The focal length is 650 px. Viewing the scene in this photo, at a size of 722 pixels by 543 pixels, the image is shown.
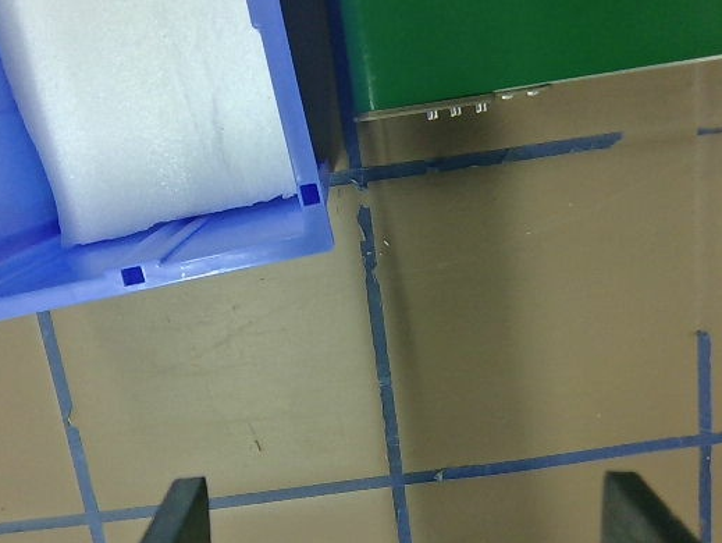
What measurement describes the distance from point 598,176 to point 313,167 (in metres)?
0.24

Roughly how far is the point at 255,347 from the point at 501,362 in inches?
7.26

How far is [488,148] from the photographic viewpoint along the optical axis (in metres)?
0.45

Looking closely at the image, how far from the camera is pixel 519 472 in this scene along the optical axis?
1.674 feet

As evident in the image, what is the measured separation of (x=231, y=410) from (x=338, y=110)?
9.31 inches

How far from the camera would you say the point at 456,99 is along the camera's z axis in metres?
0.37

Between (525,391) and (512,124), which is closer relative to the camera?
(512,124)

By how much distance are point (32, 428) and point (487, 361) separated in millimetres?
349

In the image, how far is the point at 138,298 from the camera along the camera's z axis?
467 mm

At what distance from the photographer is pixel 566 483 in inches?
20.23

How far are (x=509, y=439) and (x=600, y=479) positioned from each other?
3.21 inches

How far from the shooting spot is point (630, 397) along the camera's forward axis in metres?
0.50

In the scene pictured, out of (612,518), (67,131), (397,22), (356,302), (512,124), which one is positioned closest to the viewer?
(612,518)

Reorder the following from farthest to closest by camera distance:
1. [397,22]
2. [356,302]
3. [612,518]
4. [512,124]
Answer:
1. [356,302]
2. [512,124]
3. [397,22]
4. [612,518]

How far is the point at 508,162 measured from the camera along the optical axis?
0.45m

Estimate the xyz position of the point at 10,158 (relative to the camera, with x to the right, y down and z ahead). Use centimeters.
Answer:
(-21.4, -6.9, 38.9)

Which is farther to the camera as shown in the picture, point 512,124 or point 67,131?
point 512,124

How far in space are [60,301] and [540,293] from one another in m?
0.32

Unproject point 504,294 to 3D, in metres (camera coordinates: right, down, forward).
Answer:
(0.105, 0.017, 0.474)

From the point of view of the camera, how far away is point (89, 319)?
470 millimetres

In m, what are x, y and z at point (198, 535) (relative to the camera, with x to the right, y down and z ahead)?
(-0.034, 0.056, 0.137)

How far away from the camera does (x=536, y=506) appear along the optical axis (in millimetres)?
518
